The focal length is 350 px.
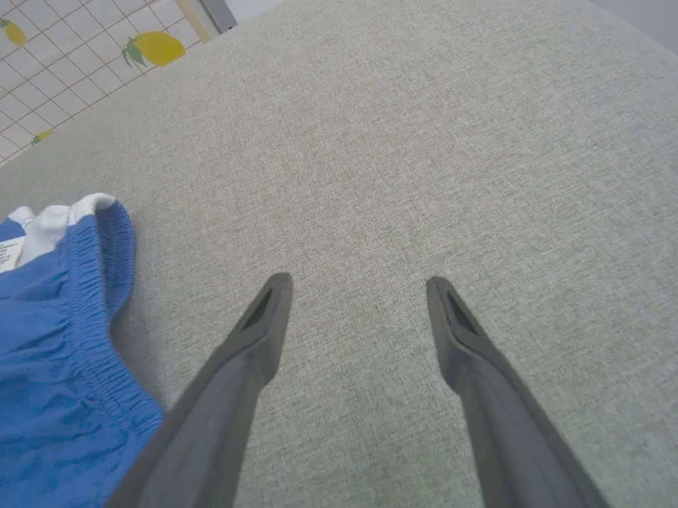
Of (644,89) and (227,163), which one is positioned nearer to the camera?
(644,89)

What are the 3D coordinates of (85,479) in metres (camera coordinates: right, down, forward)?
(-0.098, 0.087, 0.133)

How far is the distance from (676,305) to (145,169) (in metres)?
0.28

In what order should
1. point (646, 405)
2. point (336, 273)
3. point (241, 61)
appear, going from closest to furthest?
1. point (646, 405)
2. point (336, 273)
3. point (241, 61)

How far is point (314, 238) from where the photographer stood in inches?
6.45

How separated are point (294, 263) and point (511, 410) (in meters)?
0.11

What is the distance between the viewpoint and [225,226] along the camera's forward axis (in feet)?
0.60

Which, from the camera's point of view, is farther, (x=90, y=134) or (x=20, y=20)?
(x=20, y=20)

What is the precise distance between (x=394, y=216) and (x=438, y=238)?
0.89 inches

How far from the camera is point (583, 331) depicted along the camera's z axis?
118mm

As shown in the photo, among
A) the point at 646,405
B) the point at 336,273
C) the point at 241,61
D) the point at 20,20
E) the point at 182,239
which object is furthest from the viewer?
the point at 20,20

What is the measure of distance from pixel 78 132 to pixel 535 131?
0.35 metres

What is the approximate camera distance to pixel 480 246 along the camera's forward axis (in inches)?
5.54

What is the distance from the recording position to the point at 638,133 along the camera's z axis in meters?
0.14

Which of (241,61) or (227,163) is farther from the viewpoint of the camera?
(241,61)

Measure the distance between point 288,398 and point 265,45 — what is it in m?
0.26

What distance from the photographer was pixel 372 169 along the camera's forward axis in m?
0.17

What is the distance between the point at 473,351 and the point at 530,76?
0.539 feet

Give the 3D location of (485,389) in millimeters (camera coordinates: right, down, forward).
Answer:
(29, 27, 69)

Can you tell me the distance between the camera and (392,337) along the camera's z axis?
5.30 inches

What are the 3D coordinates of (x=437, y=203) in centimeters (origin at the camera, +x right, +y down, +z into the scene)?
(4.4, -2.3, 15.5)

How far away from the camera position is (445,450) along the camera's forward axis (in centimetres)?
11.4

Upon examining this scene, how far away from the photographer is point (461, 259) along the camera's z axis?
140 millimetres
